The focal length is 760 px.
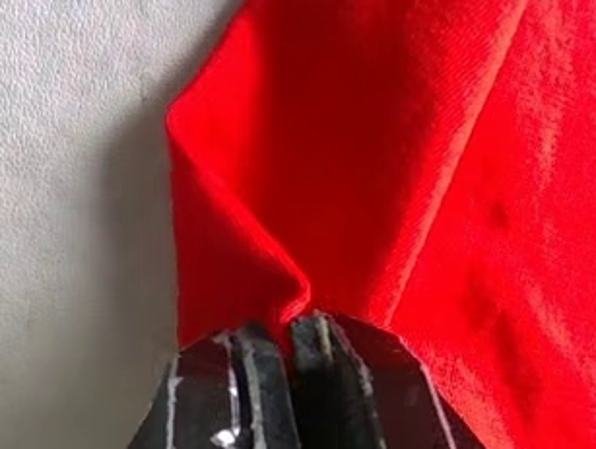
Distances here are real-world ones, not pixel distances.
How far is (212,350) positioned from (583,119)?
70 mm

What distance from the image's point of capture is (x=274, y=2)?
4.18 inches

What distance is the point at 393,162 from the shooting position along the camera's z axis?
10.3cm

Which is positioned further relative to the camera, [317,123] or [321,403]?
[317,123]

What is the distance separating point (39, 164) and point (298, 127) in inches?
1.43

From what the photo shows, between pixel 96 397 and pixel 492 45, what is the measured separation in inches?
2.94

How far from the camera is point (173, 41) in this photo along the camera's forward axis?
106mm

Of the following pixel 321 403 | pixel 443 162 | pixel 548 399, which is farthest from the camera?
pixel 548 399

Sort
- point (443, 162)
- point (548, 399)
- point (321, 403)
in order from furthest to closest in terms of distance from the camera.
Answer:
point (548, 399) → point (443, 162) → point (321, 403)

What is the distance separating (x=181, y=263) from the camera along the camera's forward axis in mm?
109

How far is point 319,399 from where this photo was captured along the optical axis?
8.4 centimetres

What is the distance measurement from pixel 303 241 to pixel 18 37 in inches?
1.88

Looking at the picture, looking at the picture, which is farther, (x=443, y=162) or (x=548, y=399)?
(x=548, y=399)

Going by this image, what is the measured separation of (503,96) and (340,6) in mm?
28

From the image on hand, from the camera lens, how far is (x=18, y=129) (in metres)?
0.103

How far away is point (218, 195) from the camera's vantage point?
0.104m

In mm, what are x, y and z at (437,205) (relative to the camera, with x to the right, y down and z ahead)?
(19, -3, 107)

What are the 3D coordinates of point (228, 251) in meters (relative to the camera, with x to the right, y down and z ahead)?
(-0.010, 0.004, 0.104)

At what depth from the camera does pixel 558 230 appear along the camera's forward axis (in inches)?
4.80

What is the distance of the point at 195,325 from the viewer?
11.0cm

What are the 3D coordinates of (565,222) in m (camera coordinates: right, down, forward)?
(0.041, 0.000, 0.122)

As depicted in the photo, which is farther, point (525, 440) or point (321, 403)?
point (525, 440)

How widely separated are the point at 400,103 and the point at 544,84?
0.088 ft
